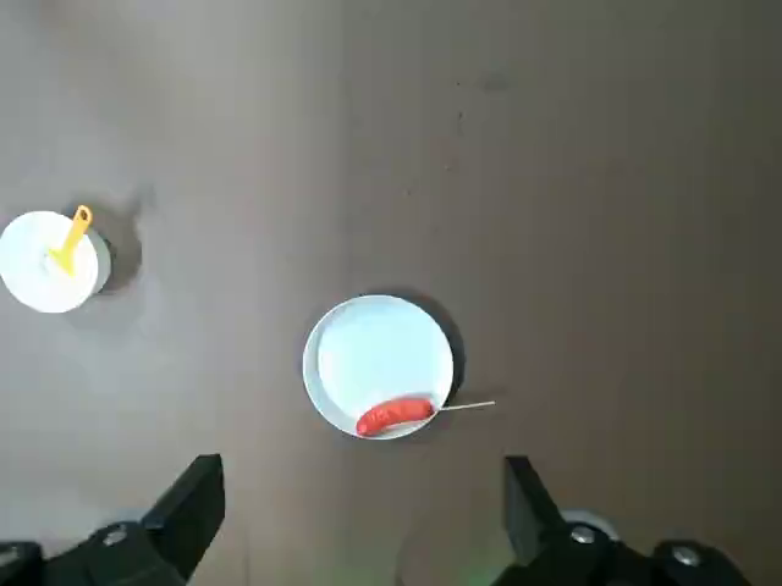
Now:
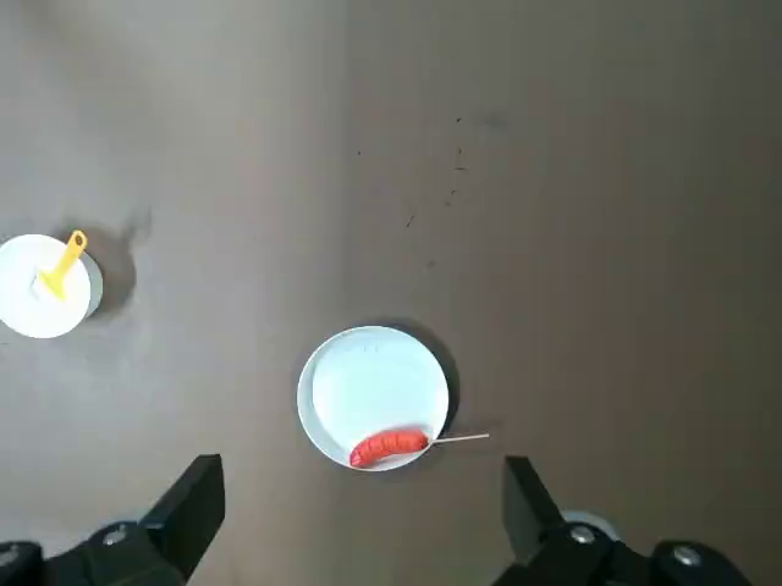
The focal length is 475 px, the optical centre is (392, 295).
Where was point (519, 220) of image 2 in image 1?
[521, 185]
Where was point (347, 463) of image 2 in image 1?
[354, 432]
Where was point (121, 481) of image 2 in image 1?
[135, 452]
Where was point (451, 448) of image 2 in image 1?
[457, 415]
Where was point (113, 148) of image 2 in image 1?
[114, 123]
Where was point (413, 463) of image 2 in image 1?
[419, 430]
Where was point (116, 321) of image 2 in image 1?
[123, 296]
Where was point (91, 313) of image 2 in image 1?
[99, 288]
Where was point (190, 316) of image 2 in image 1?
[195, 290]
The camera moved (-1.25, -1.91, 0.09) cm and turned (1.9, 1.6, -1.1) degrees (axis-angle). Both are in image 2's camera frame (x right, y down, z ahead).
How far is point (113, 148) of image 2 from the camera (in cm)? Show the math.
In image 1: (114, 123)
Lens distortion: small
Without the rotation = (114, 123) rotated by (-1.9, -1.6, 1.1) degrees = (103, 132)
Parallax in y = 132 − 148 = -16 px
Pixels from centre = 132 − 295 = -163 px
Depth = (focal length × move down − pixels from centre × move ahead) / parallax = (475 × (-1.91) − (-163) × 0.09) / (-16) = (-907.25 − (-14.67)) / (-16) = -892.58 / (-16) = 55.8 cm
